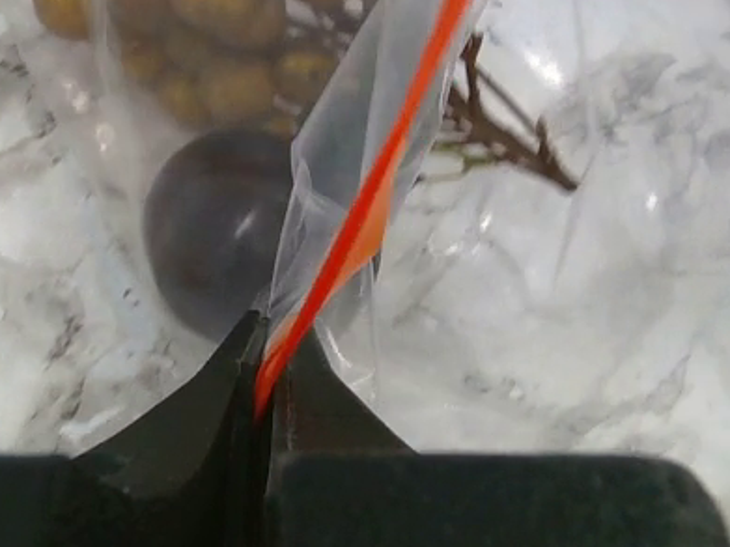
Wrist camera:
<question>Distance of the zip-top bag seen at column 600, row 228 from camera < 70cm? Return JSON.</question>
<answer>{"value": true}</answer>
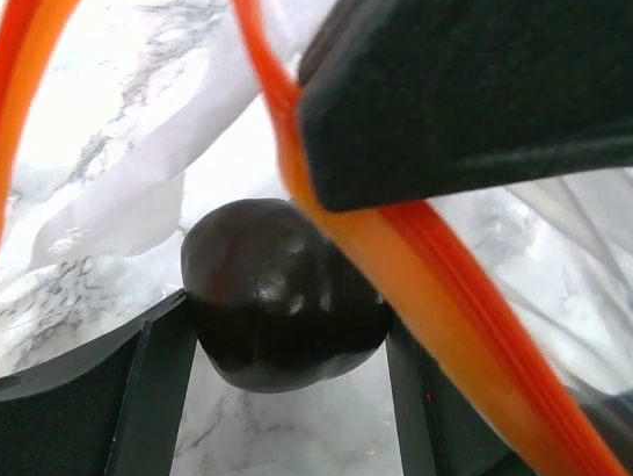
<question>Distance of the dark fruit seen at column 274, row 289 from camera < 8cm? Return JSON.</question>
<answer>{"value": false}</answer>
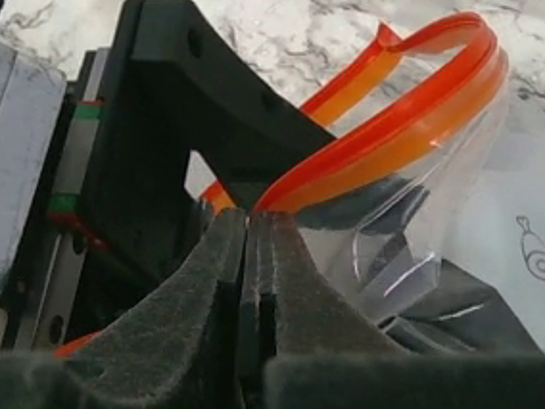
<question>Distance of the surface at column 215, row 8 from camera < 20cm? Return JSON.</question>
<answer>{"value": false}</answer>
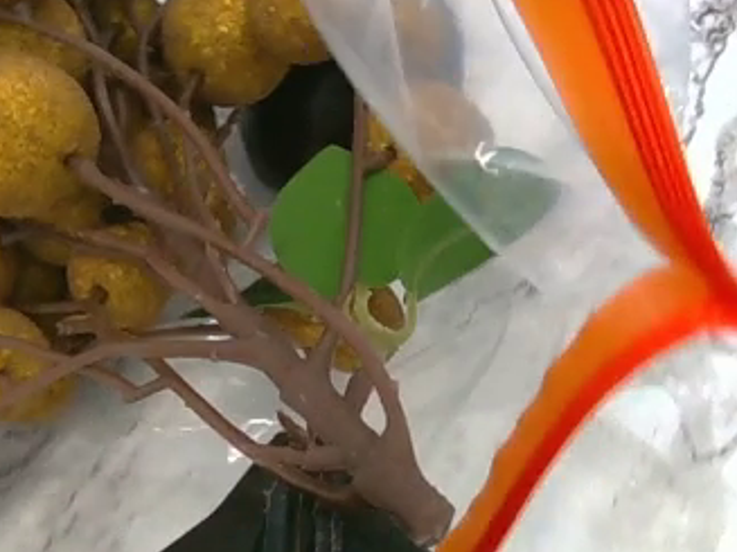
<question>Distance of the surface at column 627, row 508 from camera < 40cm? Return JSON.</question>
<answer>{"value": true}</answer>
